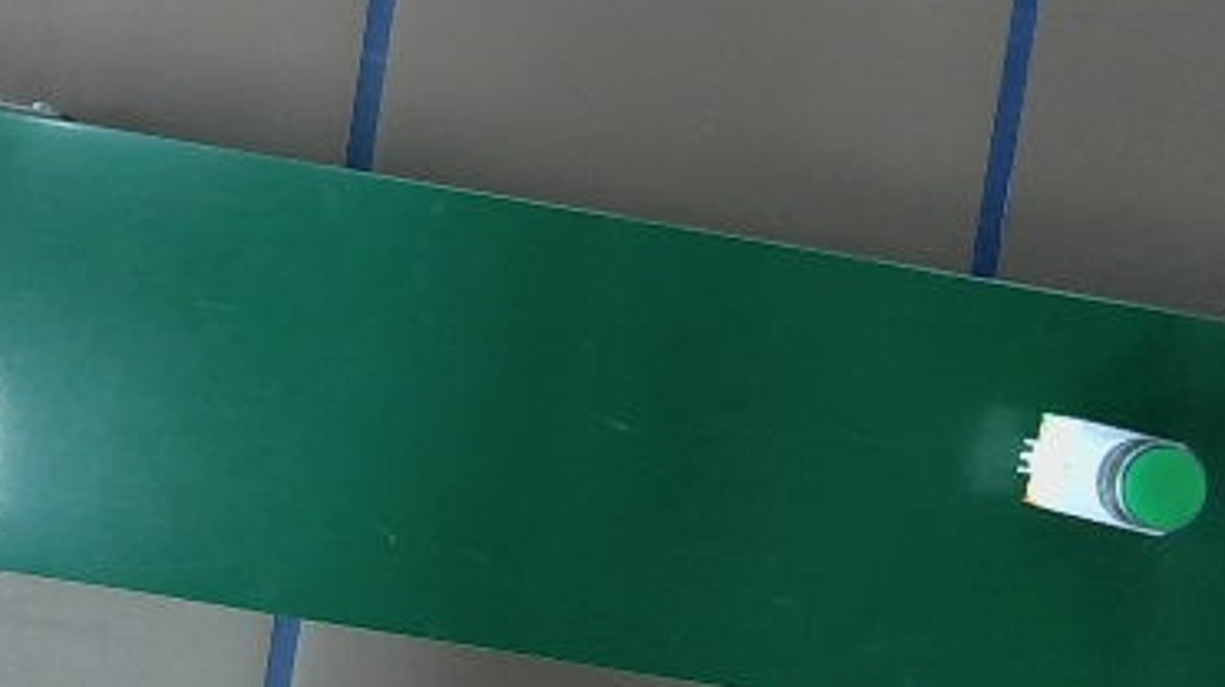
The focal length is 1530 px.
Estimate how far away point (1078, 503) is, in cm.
49.2
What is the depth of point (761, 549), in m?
0.51
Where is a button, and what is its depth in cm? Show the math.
Position in the image: (1114, 480)
Endpoints: (1022, 454), (1202, 499)
Size in the image = √((1202 − 1022)² + (499 − 454)²) = 186 px
Real size ≈ 6.1 cm
Depth = focal length × real size ÷ size in the image = 1530 × 6.1 ÷ 186 = 50.2 cm
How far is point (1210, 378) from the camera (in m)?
0.52
